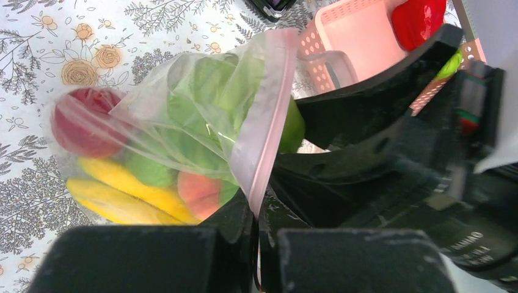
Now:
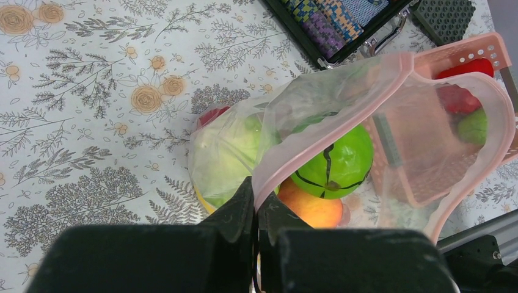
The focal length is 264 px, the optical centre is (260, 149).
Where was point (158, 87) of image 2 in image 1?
[91, 60]
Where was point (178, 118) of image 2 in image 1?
[121, 92]
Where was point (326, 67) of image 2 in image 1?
[273, 16]
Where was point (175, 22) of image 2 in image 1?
out of view
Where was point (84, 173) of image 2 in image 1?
[26, 165]
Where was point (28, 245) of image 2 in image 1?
out of view
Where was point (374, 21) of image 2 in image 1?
out of view
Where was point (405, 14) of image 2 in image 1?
out of view
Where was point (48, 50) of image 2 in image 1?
out of view
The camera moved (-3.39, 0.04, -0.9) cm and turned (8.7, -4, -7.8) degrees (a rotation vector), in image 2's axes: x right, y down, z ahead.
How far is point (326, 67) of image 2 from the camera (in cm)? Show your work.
Same point in image 1: (273, 16)
Lens distortion: small
With the camera's turn undone = (273, 16) rotated by (-8.7, 4, 7.8) degrees = (305, 66)
Parallax in x = 305 − 326 = -21 px
Pixels from centre = 305 − 260 = 45 px
Depth = (focal length × move right − pixels from centre × move ahead) ÷ parallax = (264 × (-3.39) − 45 × (-0.9)) ÷ (-21) = (-894.96 − (-40.5)) ÷ (-21) = -854.46 ÷ (-21) = 40.7 cm
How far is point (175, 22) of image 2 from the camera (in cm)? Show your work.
Same point in image 1: out of view, so can't triangulate
Depth by eye ≈ 38.2 cm
